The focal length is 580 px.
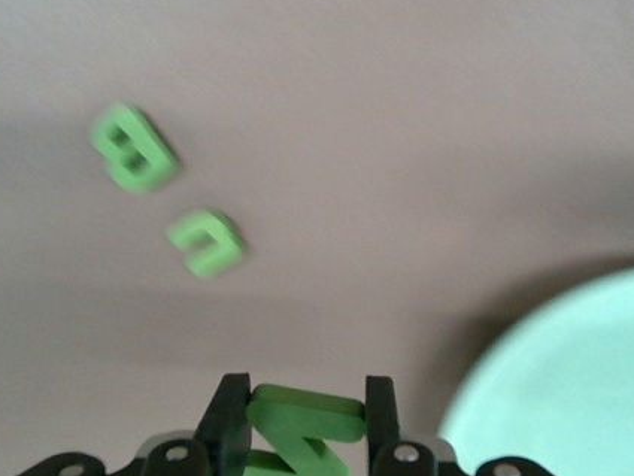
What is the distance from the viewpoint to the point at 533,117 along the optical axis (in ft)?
0.74

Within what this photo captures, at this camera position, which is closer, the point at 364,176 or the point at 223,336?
the point at 364,176

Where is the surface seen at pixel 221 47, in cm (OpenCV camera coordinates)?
(-3.9, -7.7, 23.2)

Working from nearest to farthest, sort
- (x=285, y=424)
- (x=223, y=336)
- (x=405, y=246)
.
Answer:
(x=285, y=424)
(x=405, y=246)
(x=223, y=336)

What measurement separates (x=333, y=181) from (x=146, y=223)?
3.33 inches

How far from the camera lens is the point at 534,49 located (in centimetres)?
21.9

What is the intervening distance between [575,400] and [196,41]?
0.730ft

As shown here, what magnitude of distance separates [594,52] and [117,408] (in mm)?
264

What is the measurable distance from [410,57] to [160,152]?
0.11m

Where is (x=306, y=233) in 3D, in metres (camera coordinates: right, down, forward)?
(-0.004, -0.002, 0.250)

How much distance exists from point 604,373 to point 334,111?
0.529 feet

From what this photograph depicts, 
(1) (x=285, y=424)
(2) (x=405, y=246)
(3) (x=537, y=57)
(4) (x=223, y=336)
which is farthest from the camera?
(4) (x=223, y=336)

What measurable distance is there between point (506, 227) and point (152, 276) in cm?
15.6

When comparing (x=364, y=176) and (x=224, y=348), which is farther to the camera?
(x=224, y=348)

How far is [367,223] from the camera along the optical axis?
246 mm

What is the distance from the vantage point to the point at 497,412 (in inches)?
10.00

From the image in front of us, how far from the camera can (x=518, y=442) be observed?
0.852ft

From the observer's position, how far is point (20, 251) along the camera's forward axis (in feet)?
0.88

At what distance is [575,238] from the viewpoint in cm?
23.7

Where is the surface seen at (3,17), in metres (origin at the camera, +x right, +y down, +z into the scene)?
(-0.129, -0.091, 0.239)

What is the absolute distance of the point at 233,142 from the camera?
0.24 metres

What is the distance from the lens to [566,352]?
24.4cm

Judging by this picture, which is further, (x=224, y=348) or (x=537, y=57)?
(x=224, y=348)
